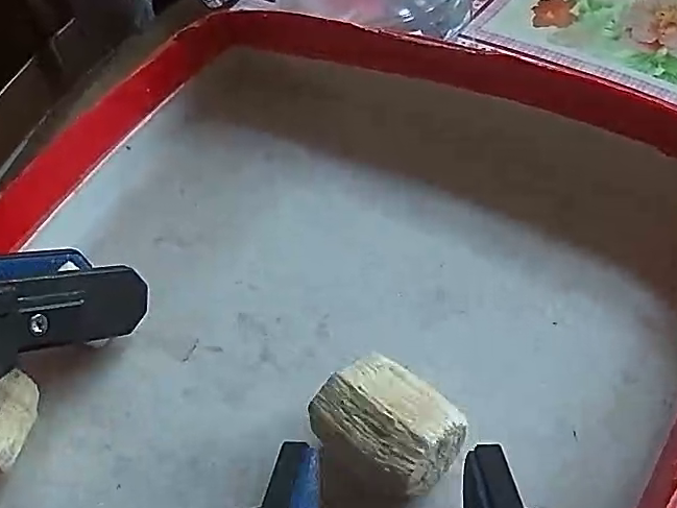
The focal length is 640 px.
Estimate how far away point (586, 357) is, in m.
0.148
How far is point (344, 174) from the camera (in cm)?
19.6
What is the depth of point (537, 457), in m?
0.136
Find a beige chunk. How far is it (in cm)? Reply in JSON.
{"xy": [382, 424], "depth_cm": 12.4}
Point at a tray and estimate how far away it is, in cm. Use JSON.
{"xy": [318, 193], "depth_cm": 19.4}
